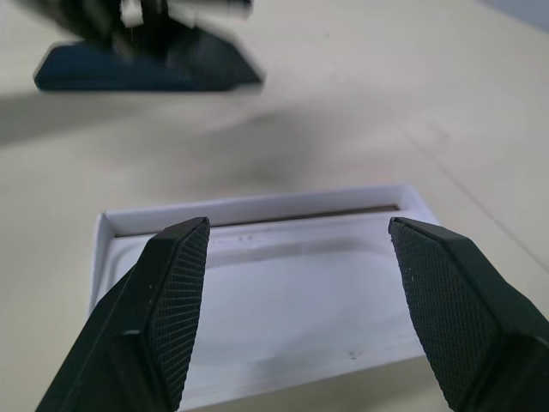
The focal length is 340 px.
need distance the spot at pixel x=177, y=375 to the spot at pixel x=150, y=395
I need it in cm. Answer in a sentence. In the real scene, the spot at pixel x=177, y=375 and the spot at pixel x=150, y=395 are separated by 0.9 cm, point to point.
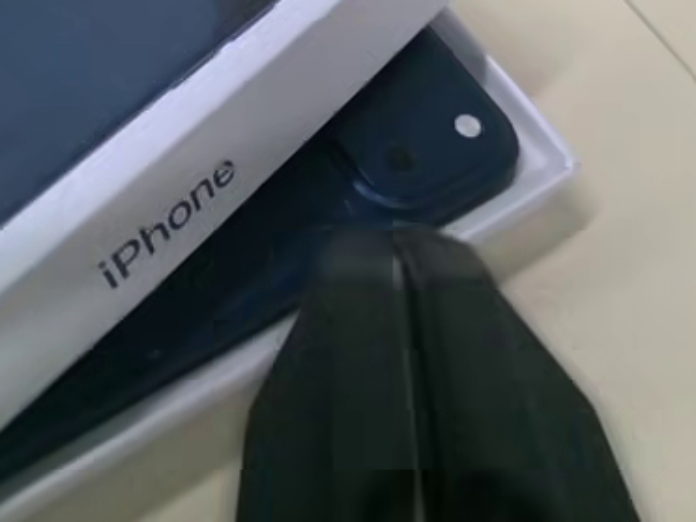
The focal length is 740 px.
need distance the spot at pixel x=23, y=333 to the slim dark navy-blue phone near x=418, y=145
I need it in cm. Answer in a sentence. In the real scene, the spot at pixel x=23, y=333 and the slim dark navy-blue phone near x=418, y=145 are separated by 8.9 cm, point to point.
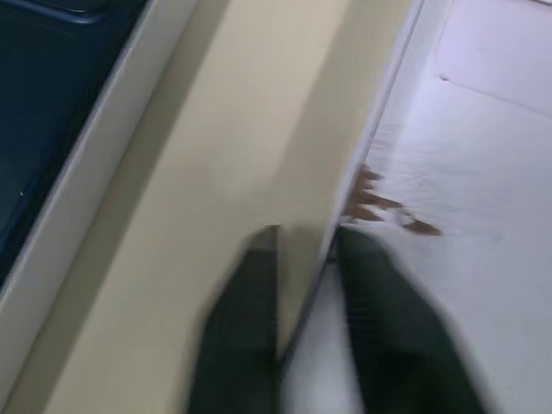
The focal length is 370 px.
need distance the lid near x=486, y=204 to the spot at pixel x=157, y=87
I need it in cm. Answer in a sentence. In the real scene, the lid near x=486, y=204 and the spot at pixel x=157, y=87 are separated by 10.8 cm, point to point.
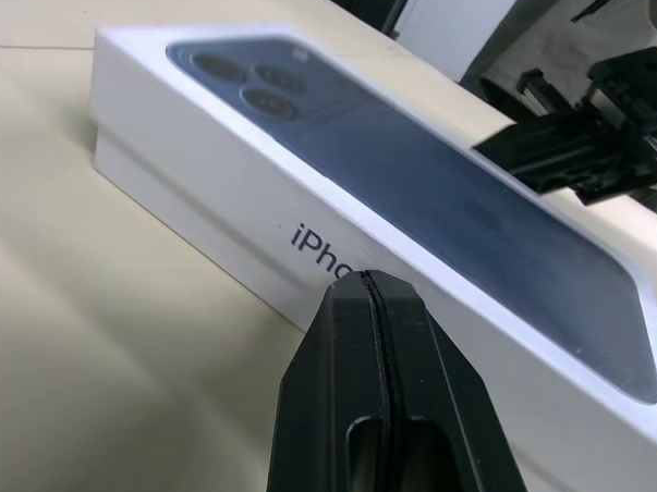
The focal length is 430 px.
need distance the white box near x=151, y=192 to the spot at pixel x=648, y=157
I need it in cm. Answer in a sentence. In the real scene, the white box near x=151, y=192 and the spot at pixel x=648, y=157 are separated by 18.7 cm, point to point.
